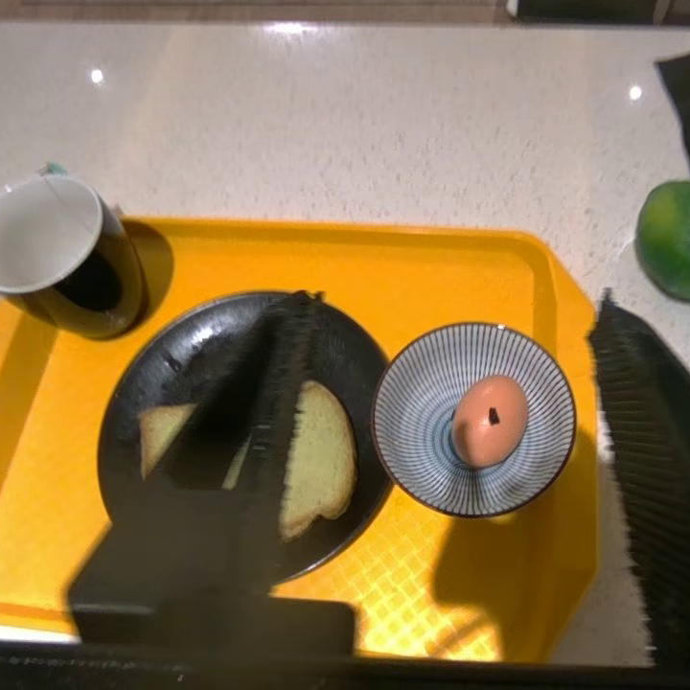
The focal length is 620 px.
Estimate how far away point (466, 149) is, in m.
0.499
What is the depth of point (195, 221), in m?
0.473
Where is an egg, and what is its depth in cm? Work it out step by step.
Location: (492, 410)
Endpoints: (468, 464), (511, 378)
Size in pixels = sqrt((511 - 468)**2 + (464 - 378)**2) = 96 px
True size ~ 5.6 cm
Distance = focal length * true size / size in pixels = 620 * 5.6 / 96 = 36.2 cm
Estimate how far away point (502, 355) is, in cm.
37.4
